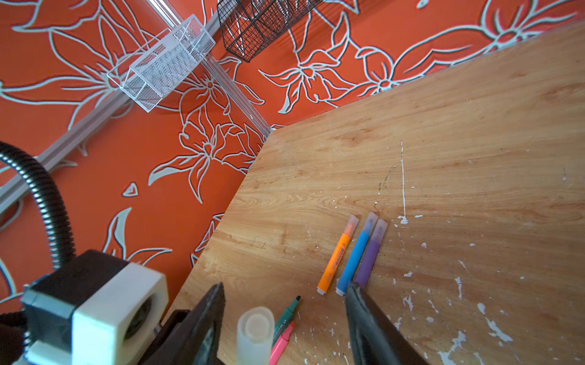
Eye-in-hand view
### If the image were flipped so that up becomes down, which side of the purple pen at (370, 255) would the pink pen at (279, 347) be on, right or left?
left

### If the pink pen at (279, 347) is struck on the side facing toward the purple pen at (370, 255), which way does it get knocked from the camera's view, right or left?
left

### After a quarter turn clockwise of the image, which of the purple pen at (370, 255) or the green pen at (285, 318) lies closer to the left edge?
the green pen

